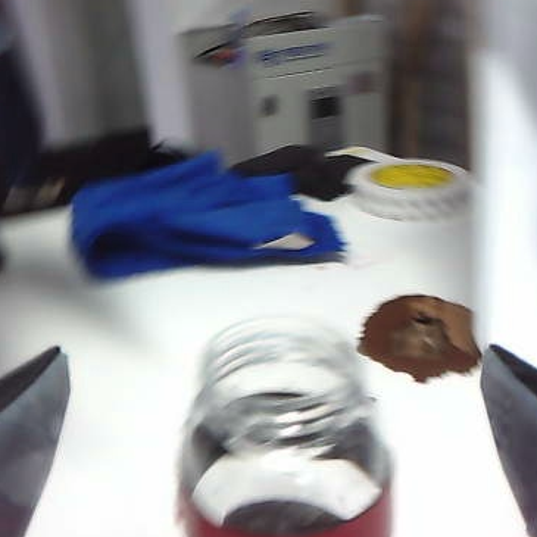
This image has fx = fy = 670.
### Please say whether the bottle at (283, 431) lies to the right of the robot's hand. True or false?
True.

### How far must you still advance to be level with the bottle at (283, 431)? Reply in plain English.
Around 2 inches forward.

